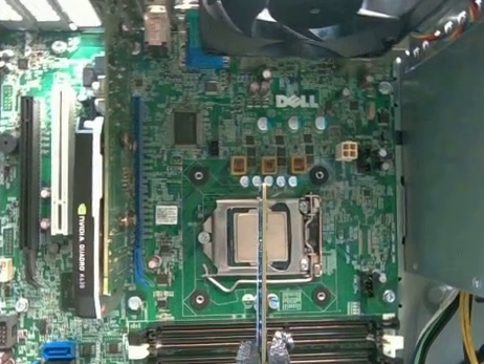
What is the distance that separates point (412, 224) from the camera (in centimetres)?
26.3

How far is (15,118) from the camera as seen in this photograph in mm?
247

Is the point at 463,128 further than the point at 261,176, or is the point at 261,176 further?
the point at 261,176

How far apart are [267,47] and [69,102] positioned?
0.12 m

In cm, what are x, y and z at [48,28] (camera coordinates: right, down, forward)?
(-11.7, -9.3, 25.1)

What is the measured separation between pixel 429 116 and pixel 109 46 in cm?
17.9

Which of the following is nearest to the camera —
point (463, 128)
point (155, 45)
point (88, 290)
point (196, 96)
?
point (88, 290)

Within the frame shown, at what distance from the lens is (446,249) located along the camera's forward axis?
8.79 inches

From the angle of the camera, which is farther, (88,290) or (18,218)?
(18,218)

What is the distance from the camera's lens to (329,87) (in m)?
0.27

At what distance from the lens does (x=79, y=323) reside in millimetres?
243

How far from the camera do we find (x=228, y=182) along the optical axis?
10.08 inches

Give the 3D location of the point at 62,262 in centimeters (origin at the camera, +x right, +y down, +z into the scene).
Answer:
(-10.7, 4.8, 24.5)

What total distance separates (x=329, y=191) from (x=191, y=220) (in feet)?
0.29

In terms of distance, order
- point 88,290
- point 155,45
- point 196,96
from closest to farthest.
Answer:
point 88,290 < point 155,45 < point 196,96

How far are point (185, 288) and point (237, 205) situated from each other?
60 mm

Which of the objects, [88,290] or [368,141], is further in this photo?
[368,141]

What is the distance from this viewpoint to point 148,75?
258 mm

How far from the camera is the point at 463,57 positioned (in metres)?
0.21

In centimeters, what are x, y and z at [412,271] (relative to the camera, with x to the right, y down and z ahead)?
(10.8, 5.6, 26.1)

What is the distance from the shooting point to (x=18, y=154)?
245 millimetres

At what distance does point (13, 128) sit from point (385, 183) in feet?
0.76

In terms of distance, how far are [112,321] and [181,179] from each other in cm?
9.5
